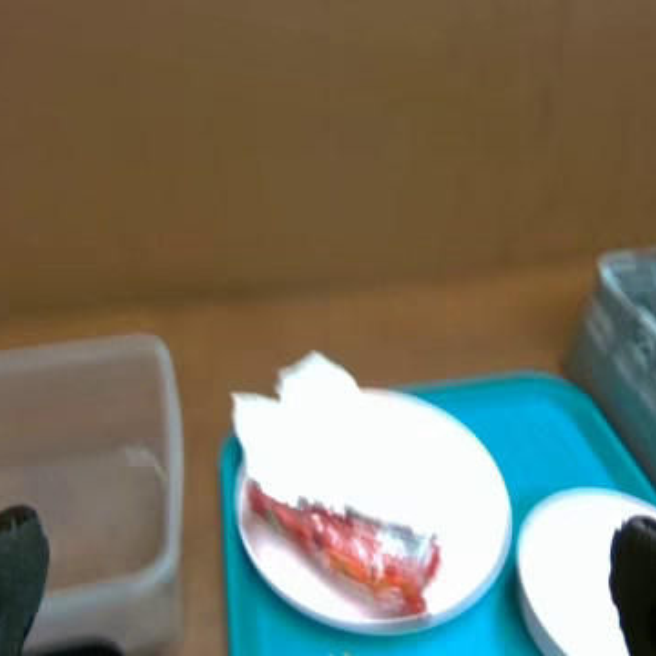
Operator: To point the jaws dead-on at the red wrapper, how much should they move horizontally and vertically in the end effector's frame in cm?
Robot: Right 3.0cm, down 21.8cm.
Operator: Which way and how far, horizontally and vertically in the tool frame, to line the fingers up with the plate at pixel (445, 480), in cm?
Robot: Right 8.4cm, down 21.8cm.
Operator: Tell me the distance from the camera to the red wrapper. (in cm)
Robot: 37.0cm.
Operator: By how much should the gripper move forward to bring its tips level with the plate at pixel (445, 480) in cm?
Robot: 27.1cm.
